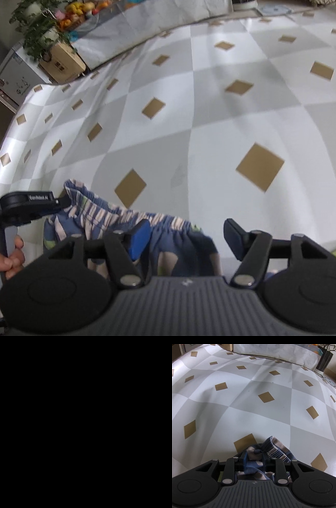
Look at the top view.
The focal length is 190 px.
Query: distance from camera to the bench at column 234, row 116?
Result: ~0.265m
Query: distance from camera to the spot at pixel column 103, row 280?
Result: ~0.054m
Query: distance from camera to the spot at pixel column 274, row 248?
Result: ~0.078m
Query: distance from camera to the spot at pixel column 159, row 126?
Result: ~0.338m
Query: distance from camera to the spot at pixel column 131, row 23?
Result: ~1.107m
